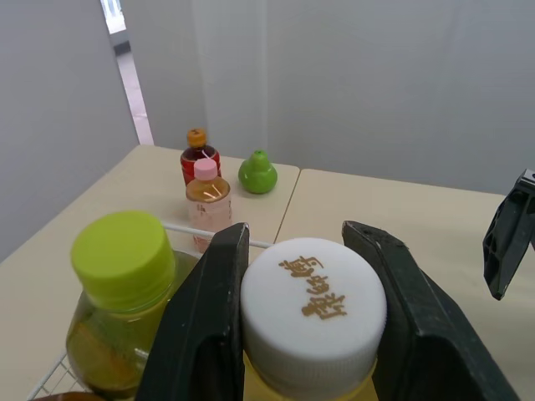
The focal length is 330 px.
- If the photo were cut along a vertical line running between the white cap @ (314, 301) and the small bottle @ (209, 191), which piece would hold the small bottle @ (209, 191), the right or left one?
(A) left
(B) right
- (A)
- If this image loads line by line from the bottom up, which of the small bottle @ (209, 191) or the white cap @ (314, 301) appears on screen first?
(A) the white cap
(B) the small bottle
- (A)
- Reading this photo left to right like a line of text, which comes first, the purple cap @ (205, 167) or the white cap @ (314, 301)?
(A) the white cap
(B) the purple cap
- (B)
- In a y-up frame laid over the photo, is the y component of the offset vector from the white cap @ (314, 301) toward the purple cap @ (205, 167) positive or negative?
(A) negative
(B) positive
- (B)
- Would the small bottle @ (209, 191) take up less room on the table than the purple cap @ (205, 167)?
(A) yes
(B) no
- (B)
